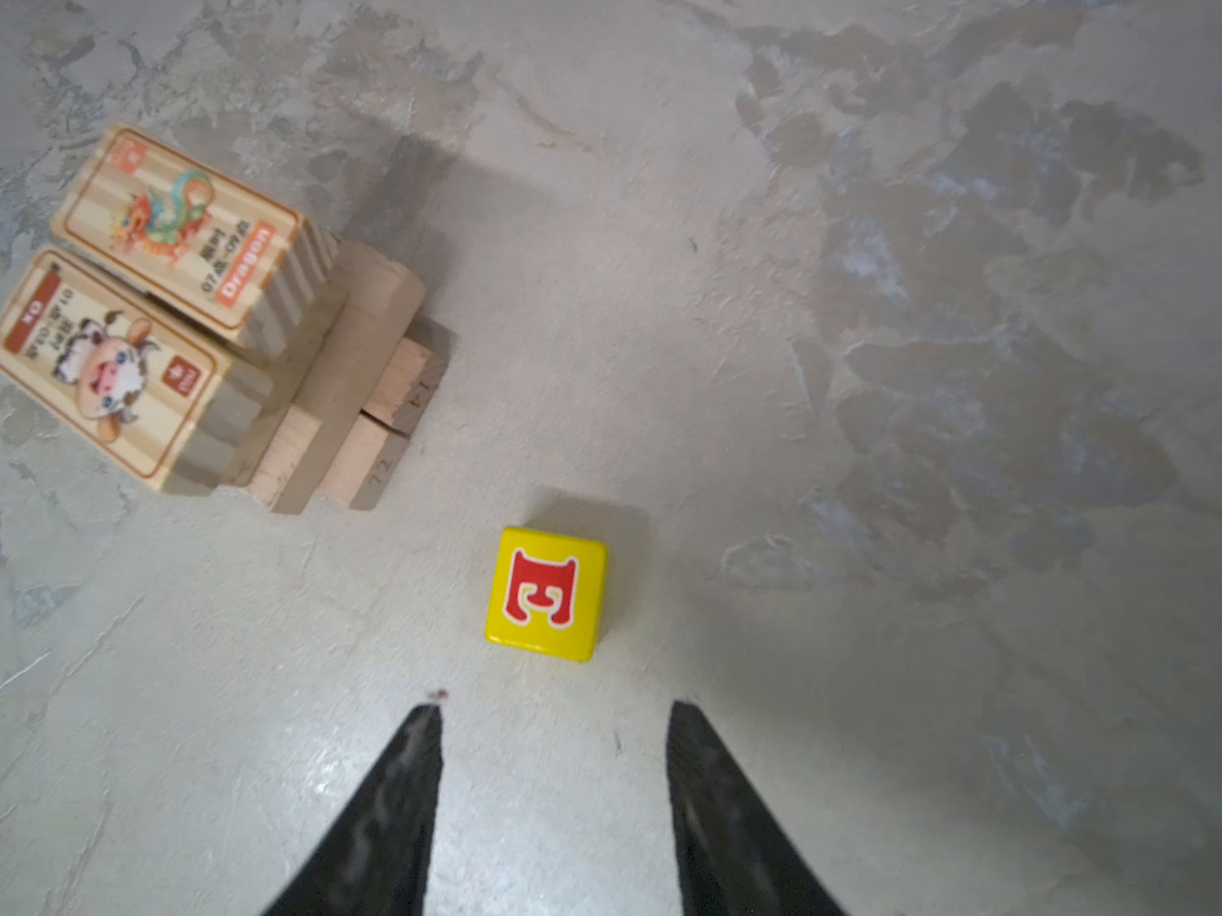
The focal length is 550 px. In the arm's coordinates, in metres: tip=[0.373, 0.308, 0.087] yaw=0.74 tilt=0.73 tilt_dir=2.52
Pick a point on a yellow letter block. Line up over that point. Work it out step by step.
Yellow letter block: at (546, 592)
Going straight down, the gripper lands at: (591, 677)
Gap right in the picture ≈ -0.009 m
Gap up in the picture ≈ 0.023 m
Picture right, in the arm's axes = (cos(yaw), sin(yaw)) = (cos(0.74), sin(0.74)) = (0.738, 0.674)
Picture up, in the arm's axes = (-sin(yaw), cos(yaw)) = (-0.674, 0.738)
Move = gap right × picture right + gap up × picture up = -0.009 × (0.738, 0.674) + 0.023 × (-0.674, 0.738) = (-0.022, 0.011) m
Goal = tip + move = (0.373, 0.308) + (-0.022, 0.011) = (0.351, 0.319) m
Distance to move = √((-0.022)² + 0.011²) = 0.025 m
Lined up before the move (within 0.02 m)? 0.025 ≥ 0.02, so no
